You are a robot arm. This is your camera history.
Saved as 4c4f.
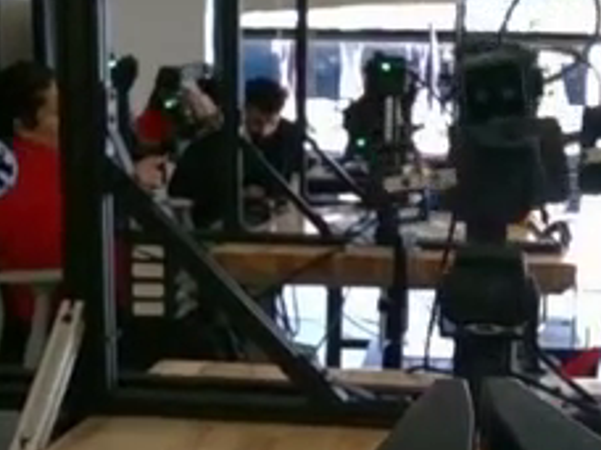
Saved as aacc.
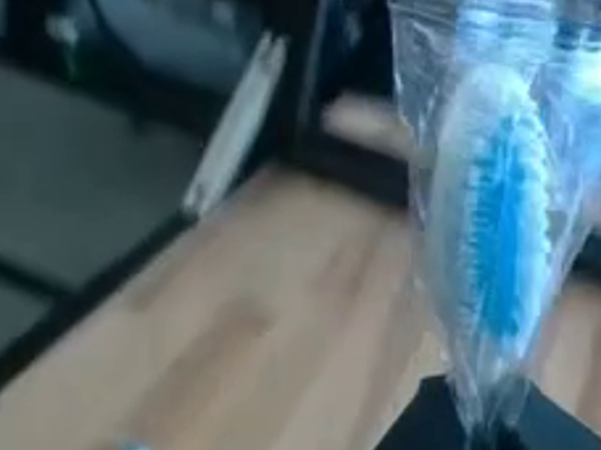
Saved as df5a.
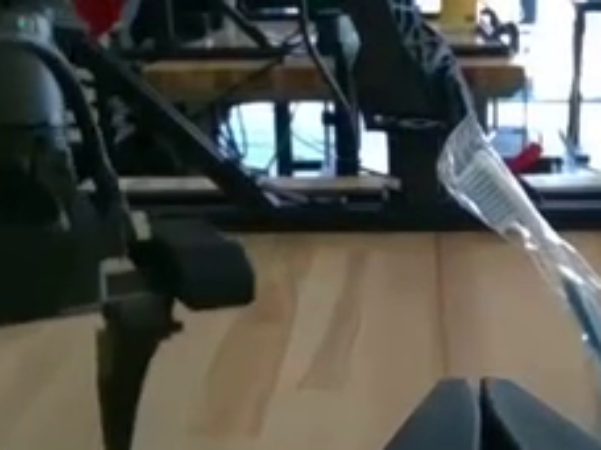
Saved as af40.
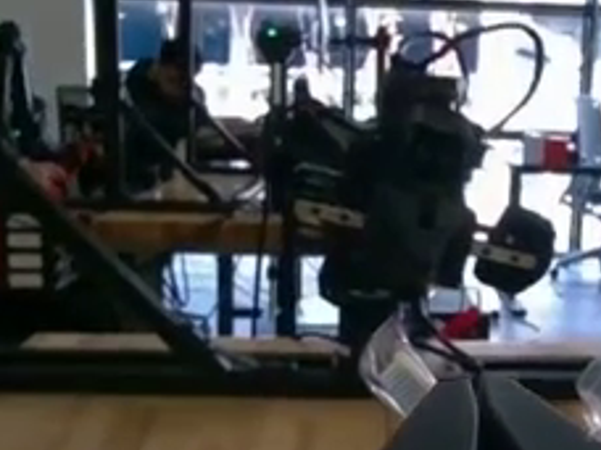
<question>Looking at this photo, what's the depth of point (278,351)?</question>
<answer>81 centimetres</answer>
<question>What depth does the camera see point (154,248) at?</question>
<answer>180 centimetres</answer>
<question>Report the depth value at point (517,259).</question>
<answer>59 centimetres</answer>
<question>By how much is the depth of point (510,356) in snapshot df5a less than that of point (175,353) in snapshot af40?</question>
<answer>27 centimetres</answer>
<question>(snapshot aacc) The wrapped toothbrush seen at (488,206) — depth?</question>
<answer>10 centimetres</answer>
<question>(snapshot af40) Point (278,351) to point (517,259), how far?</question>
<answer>30 centimetres</answer>
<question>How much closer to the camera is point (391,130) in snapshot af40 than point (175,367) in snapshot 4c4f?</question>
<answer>31 centimetres</answer>
